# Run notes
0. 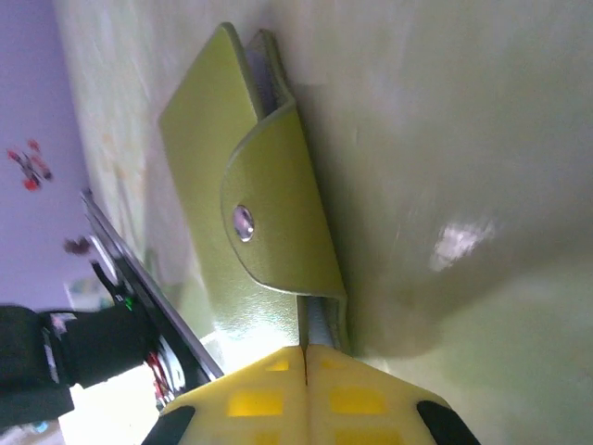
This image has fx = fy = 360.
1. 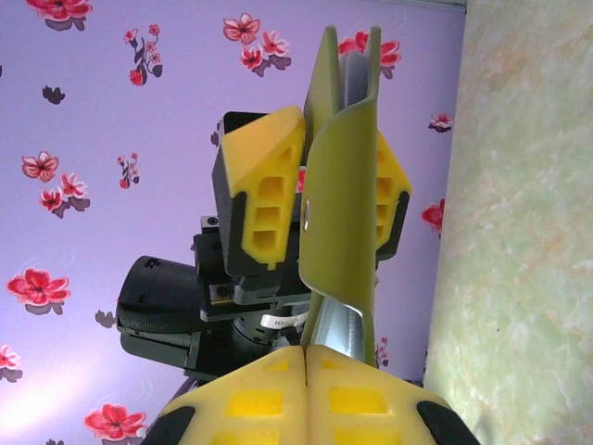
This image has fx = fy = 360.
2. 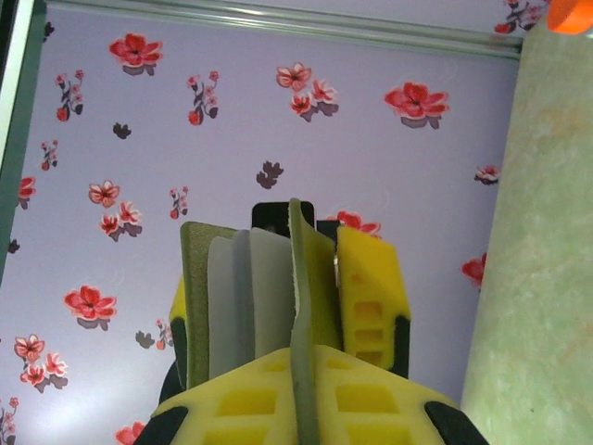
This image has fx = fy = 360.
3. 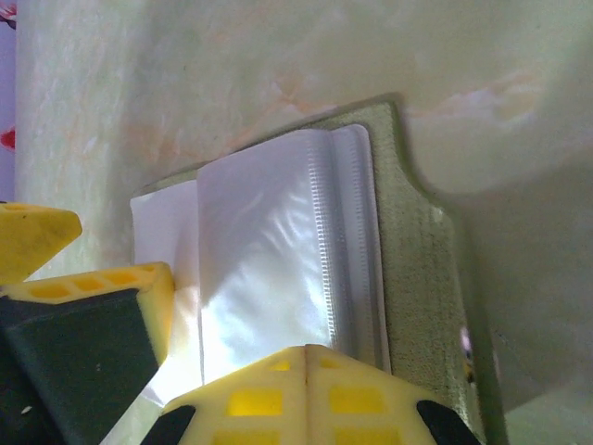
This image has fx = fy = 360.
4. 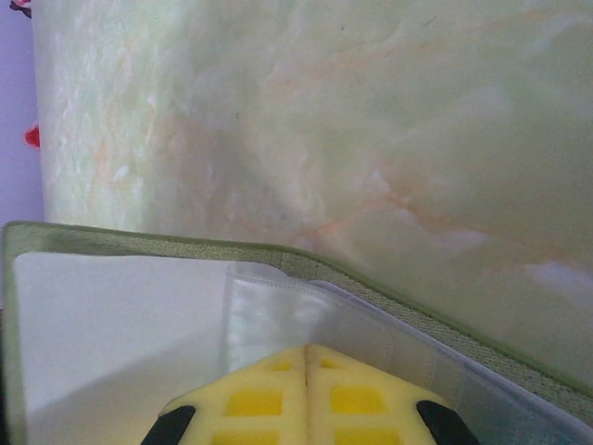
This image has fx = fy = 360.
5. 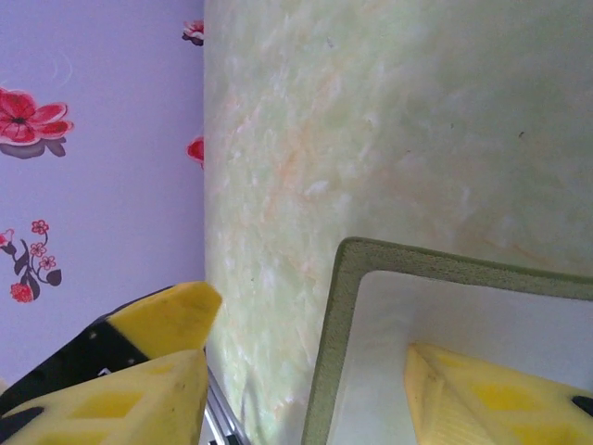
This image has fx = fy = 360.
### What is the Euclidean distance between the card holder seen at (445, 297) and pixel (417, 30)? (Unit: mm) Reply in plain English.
~122 millimetres

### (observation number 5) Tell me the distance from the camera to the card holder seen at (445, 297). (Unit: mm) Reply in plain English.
Around 94 millimetres.

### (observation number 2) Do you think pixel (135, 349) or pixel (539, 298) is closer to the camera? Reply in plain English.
Pixel (539, 298), I think.

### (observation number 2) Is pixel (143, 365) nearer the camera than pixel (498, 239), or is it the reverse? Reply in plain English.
Pixel (498, 239), by the look of it.

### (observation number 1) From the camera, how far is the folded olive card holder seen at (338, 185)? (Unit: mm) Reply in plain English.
That's 94 millimetres.

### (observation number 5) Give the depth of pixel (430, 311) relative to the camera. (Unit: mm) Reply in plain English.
About 94 millimetres from the camera.

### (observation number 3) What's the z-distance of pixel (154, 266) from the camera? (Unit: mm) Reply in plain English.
Looks like 151 millimetres.

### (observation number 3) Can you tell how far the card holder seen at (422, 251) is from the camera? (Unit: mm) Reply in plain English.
It's roughly 87 millimetres from the lens.

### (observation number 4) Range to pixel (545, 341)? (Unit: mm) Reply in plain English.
That's 66 millimetres.

